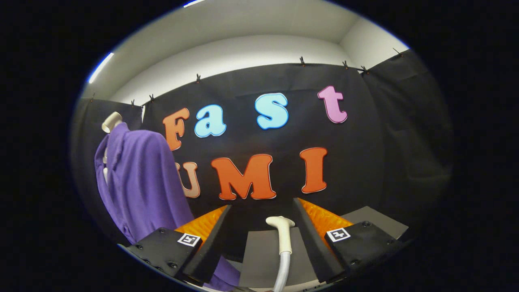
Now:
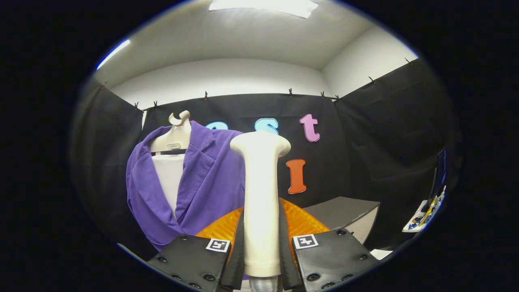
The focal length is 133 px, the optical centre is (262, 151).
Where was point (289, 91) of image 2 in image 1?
[300, 60]
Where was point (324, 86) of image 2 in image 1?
[345, 58]
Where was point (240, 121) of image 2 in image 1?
[237, 101]
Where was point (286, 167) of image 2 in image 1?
[299, 159]
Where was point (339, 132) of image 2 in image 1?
[370, 110]
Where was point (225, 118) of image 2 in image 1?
[219, 99]
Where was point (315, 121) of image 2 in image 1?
[340, 96]
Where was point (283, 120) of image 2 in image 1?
[294, 95]
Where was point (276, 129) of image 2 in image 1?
[284, 107]
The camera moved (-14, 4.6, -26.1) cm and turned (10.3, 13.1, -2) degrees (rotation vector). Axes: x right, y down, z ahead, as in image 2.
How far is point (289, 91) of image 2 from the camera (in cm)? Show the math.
Same point in image 1: (300, 60)
Lens distortion: too large to triangulate
Estimated depth ≈ 118.4 cm
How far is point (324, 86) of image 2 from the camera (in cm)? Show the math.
Same point in image 1: (345, 58)
Lens distortion: too large to triangulate
Estimated depth ≈ 189.7 cm
